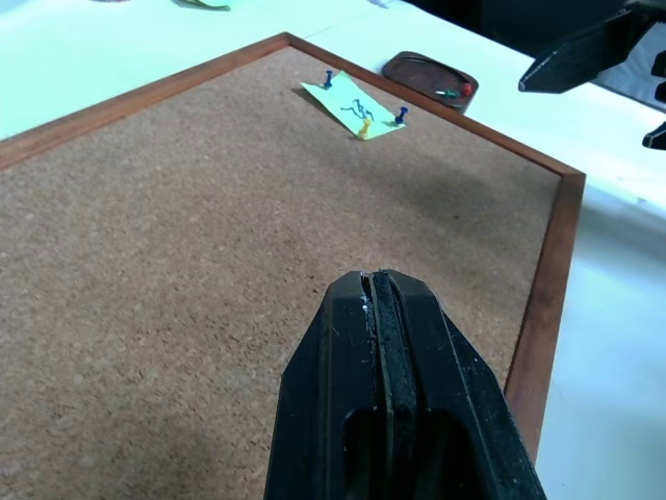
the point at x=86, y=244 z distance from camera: 180 mm
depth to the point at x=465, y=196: 274 mm
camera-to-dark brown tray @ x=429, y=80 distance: 387 mm
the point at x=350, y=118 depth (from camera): 303 mm
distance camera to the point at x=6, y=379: 136 mm
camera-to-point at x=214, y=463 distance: 133 mm
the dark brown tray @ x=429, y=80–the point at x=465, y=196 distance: 169 mm
